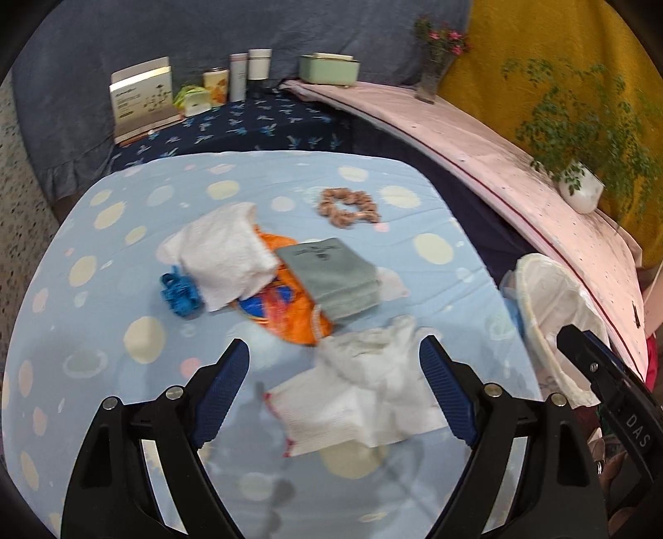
(1) Estimate the camera's range to point [456, 471]. Report lengths in m. Round it.
Solution: 0.14
(2) distance point [233, 143] and point [389, 126]
Report lengths in m. Round it.
Solution: 0.37
(3) Taking point [233, 143] as the closer one, how much farther is point [410, 107] (m)? Round it.
Solution: 0.18
